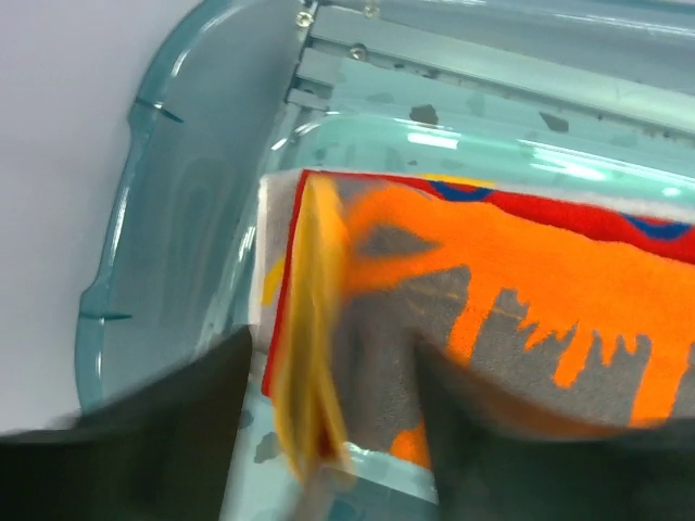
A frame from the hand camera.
estimated depth of the surface at column 483, row 355: 19 cm
estimated depth of the surface at column 557, row 280: 19 cm
the surface at column 548, row 54 depth (from camera): 23 cm
extra camera distance the surface at column 216, row 281 compared to the surface at column 388, row 348: 6 cm
